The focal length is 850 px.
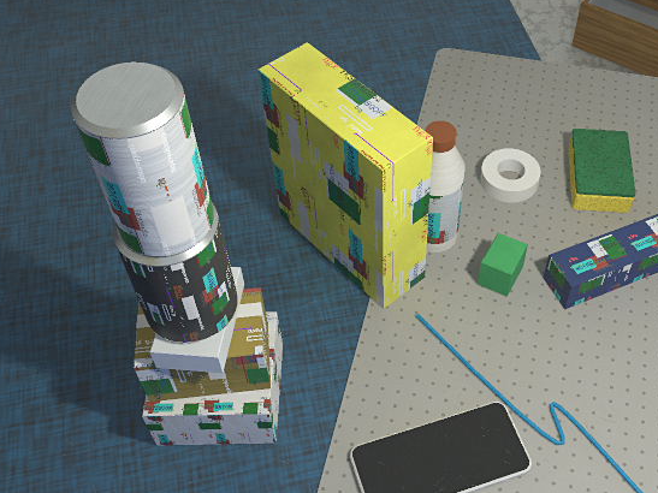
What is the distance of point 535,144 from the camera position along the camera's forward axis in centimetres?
99.7

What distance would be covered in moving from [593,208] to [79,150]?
60.0 centimetres

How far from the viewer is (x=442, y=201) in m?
0.84

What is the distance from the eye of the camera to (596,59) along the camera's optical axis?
2150 mm

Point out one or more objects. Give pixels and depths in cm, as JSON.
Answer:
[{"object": "can", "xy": [144, 156], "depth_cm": 51.7}, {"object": "box", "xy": [349, 171], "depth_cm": 75.2}, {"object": "bottle", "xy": [444, 188], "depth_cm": 82.5}]

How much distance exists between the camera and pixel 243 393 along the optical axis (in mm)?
750

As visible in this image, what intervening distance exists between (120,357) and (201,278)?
0.877 feet

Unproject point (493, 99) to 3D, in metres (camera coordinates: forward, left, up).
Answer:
(1.048, -0.206, 0.185)

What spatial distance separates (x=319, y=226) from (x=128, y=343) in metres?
0.22

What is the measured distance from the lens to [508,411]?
77.9 centimetres

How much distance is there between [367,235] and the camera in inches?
31.35

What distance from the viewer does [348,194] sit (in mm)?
780

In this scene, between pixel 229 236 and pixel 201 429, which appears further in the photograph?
pixel 229 236

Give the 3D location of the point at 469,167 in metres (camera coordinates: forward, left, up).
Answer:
(0.979, -0.164, 0.092)

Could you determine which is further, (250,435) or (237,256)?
(237,256)

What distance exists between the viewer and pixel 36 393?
83.2 cm

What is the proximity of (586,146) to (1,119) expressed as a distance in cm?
70.0

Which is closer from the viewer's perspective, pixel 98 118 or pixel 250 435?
pixel 98 118
